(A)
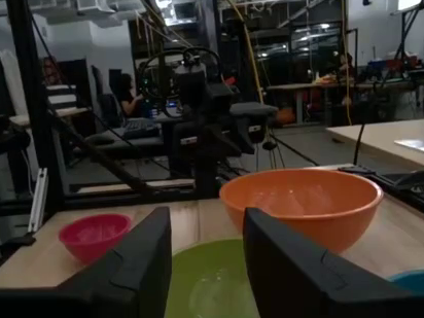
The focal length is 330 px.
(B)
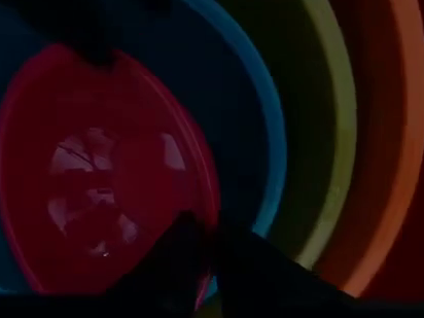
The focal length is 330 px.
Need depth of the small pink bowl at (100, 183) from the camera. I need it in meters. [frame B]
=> About 0.133 m.
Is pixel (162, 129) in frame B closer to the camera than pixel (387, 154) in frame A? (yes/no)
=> Yes.
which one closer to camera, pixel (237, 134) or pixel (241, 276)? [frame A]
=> Pixel (241, 276).
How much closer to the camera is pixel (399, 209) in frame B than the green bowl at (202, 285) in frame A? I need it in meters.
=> 0.257 m.
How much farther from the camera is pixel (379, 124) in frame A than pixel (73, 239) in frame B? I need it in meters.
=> 1.282 m.
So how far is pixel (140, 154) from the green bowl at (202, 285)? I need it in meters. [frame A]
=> About 0.841 m.
